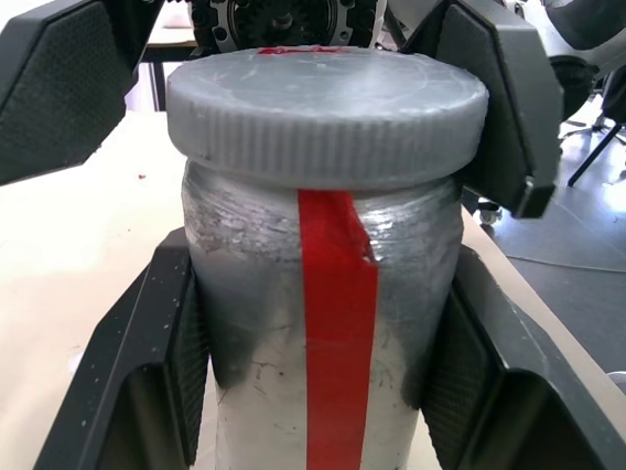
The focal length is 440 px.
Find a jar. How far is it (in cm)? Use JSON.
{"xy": [251, 273], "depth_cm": 6.2}
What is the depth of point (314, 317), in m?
0.061
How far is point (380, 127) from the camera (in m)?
0.053
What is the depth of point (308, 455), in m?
0.074
